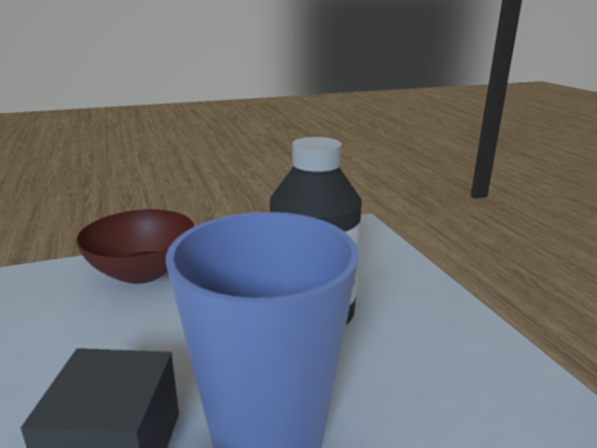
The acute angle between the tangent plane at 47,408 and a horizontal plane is 0°.
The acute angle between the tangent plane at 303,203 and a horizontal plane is 55°.
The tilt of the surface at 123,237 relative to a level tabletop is 53°.
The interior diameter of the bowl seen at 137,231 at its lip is 3 inches.
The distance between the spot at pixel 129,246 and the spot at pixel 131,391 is 8 inches.
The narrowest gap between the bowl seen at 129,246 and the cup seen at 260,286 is 5 inches.
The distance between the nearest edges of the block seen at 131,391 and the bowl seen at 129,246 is 4 inches.
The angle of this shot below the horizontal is 25°.
